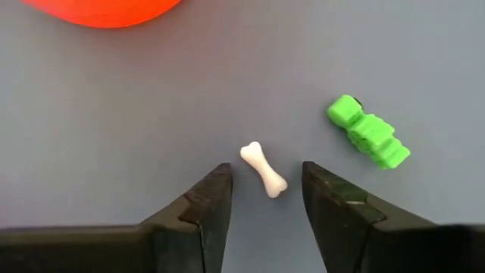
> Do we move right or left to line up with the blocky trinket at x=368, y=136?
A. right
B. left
A
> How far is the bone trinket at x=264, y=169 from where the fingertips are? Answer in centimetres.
0.6 cm
